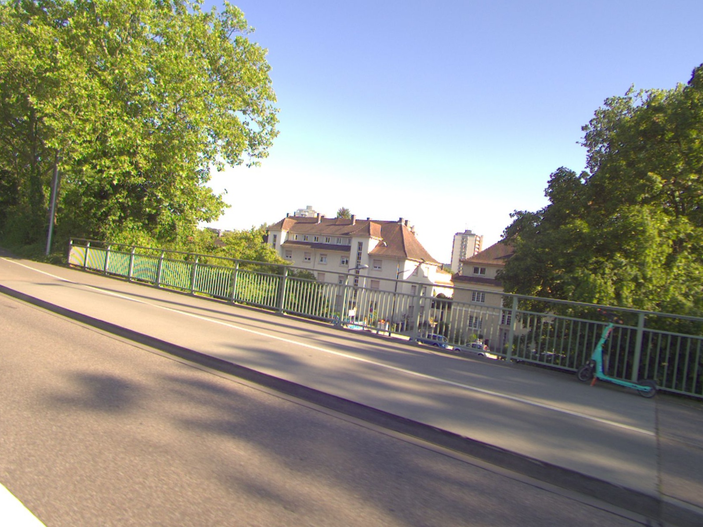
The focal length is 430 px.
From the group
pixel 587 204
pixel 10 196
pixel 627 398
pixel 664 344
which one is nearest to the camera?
pixel 627 398

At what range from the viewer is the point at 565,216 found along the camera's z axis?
15.4m

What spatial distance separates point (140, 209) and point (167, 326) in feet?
45.2

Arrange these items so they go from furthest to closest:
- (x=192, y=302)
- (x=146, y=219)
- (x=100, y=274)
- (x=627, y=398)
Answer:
(x=146, y=219)
(x=100, y=274)
(x=192, y=302)
(x=627, y=398)

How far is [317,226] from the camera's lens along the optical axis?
243 ft

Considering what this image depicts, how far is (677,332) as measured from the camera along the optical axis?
7008 mm

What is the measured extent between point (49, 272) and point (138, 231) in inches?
161

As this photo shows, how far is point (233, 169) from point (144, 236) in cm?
610

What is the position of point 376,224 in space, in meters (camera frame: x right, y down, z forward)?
(4.01, -5.89, 68.71)

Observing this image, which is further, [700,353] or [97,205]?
[97,205]

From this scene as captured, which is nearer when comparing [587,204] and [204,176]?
[587,204]

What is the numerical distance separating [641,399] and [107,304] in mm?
11087

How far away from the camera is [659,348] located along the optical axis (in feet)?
23.4

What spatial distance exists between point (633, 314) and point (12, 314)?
37.5 ft

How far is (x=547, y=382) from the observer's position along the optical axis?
6998 mm

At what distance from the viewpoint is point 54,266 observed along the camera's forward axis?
21.0 metres

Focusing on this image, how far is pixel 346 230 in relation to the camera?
228ft

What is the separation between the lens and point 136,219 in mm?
20014

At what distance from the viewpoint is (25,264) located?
819 inches

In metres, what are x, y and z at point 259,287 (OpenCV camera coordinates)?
(-3.72, 0.96, 17.81)

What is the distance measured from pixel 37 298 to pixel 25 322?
2633 millimetres

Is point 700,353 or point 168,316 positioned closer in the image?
point 700,353

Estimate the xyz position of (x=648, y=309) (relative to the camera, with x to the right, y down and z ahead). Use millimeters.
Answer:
(5753, 862, 8141)
